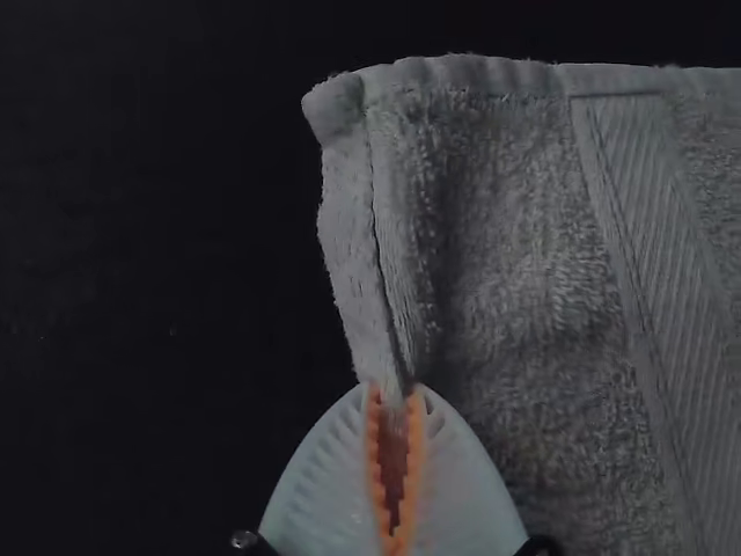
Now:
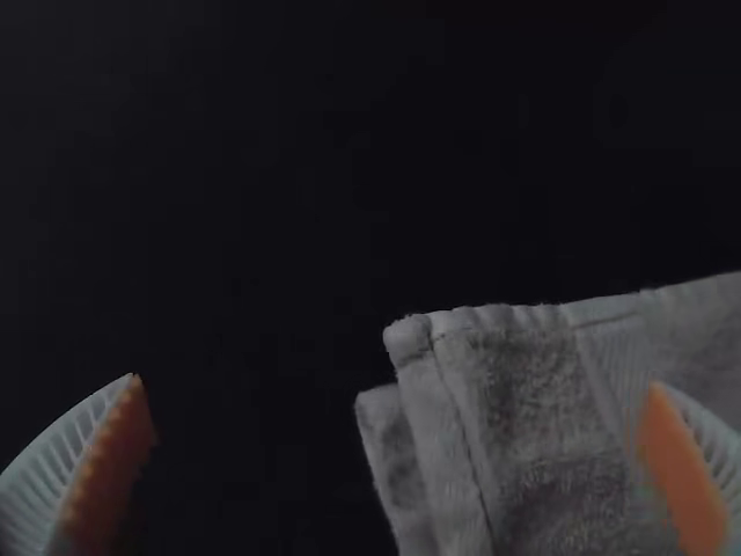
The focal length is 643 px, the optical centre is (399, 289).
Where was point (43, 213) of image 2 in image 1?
out of view
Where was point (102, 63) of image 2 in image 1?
out of view
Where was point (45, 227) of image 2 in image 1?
out of view
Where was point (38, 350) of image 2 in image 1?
out of view
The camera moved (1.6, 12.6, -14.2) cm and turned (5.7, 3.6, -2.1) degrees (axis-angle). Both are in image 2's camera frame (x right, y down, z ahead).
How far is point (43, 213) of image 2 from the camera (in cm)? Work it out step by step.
Match in image 1: out of view, so can't triangulate
Depth by eye ≈ 21.3 cm
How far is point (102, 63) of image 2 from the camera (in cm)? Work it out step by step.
Match in image 1: out of view, so can't triangulate
Depth by eye ≈ 24.7 cm
